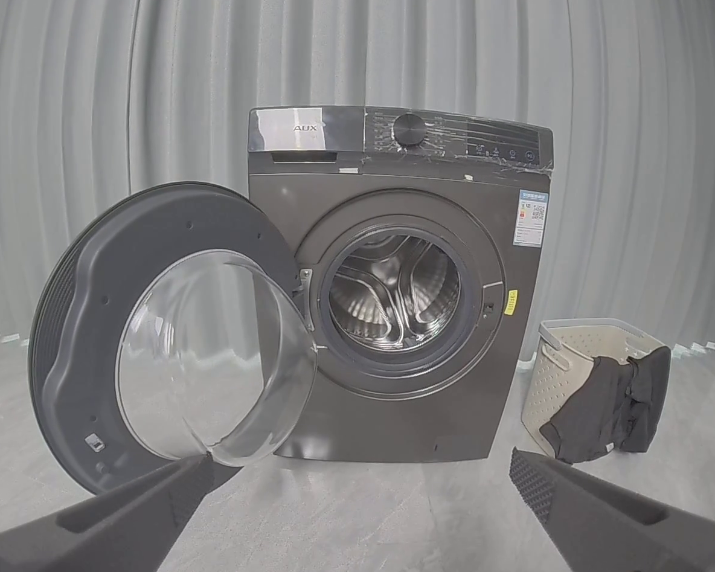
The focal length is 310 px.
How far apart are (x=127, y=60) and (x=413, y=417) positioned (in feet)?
5.03

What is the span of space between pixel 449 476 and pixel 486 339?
0.39 m

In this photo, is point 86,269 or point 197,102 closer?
point 86,269

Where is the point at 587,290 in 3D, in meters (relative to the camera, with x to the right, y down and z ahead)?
(1.049, 0.011, 1.237)

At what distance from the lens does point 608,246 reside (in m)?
1.15

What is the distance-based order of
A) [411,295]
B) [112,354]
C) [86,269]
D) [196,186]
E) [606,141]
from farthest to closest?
[606,141] > [411,295] > [196,186] > [112,354] > [86,269]

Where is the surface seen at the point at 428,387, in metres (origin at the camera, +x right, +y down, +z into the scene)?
(0.162, 0.231, 0.685)

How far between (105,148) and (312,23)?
912mm

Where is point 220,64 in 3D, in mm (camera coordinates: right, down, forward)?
(-475, -776, 910)

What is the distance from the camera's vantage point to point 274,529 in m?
0.57

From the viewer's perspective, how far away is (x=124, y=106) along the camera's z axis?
35.54 inches

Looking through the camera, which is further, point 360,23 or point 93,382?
point 360,23

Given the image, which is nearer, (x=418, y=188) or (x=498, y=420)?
(x=418, y=188)

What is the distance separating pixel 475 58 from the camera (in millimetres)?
946

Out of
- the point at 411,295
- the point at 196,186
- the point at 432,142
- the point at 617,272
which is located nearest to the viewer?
the point at 196,186

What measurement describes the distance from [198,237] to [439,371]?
1.816 feet

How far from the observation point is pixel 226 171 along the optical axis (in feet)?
3.35

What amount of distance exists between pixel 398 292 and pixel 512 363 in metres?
0.37

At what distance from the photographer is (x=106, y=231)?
25.7 cm

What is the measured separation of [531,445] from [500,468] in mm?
156

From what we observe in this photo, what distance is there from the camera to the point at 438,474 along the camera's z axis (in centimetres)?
73.7

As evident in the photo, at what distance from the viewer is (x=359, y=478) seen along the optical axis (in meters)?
0.73

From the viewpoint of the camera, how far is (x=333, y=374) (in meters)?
0.68
